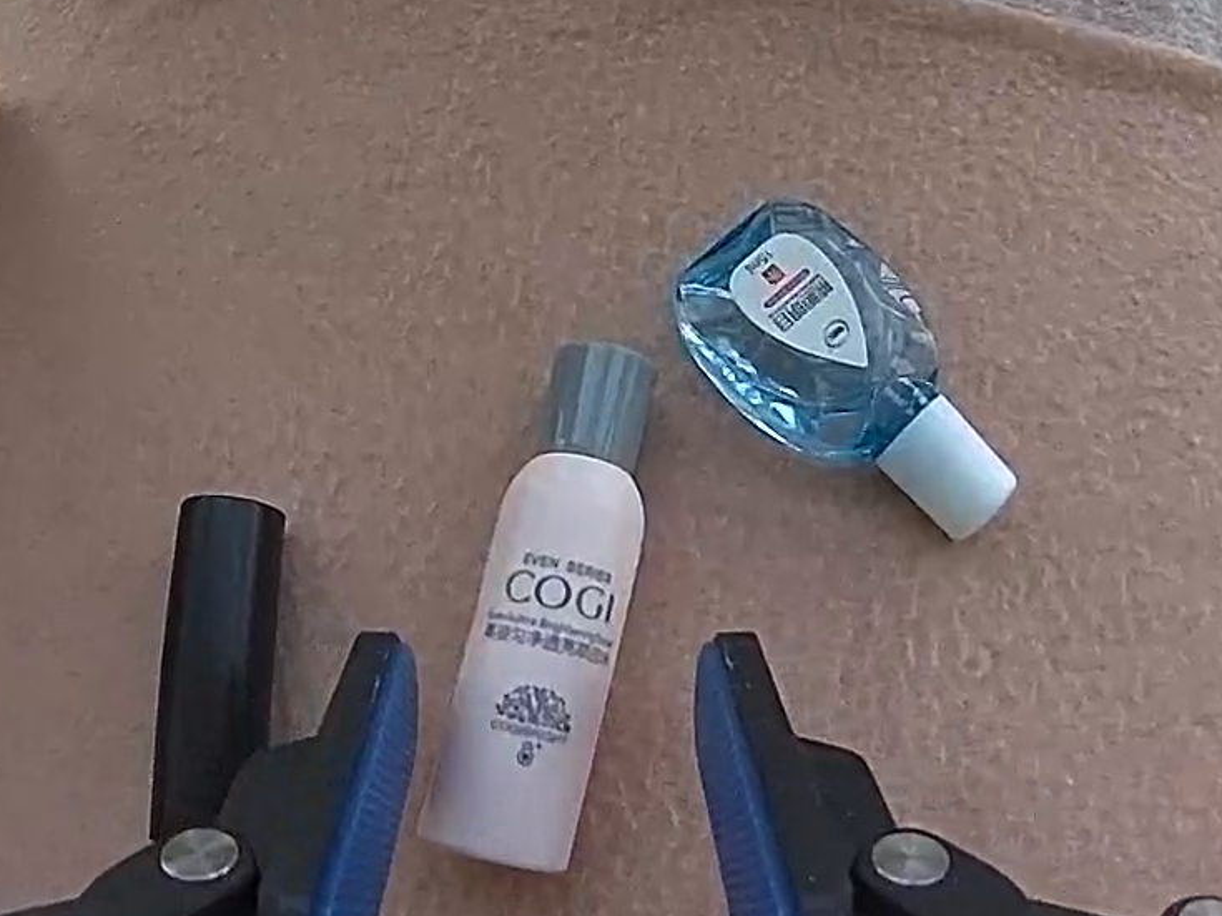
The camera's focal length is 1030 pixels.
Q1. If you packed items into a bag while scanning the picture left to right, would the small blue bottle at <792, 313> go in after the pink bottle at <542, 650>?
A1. yes

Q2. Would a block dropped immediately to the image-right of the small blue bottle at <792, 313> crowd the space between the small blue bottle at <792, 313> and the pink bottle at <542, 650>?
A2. no

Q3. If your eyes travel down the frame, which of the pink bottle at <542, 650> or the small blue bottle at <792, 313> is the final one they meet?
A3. the pink bottle

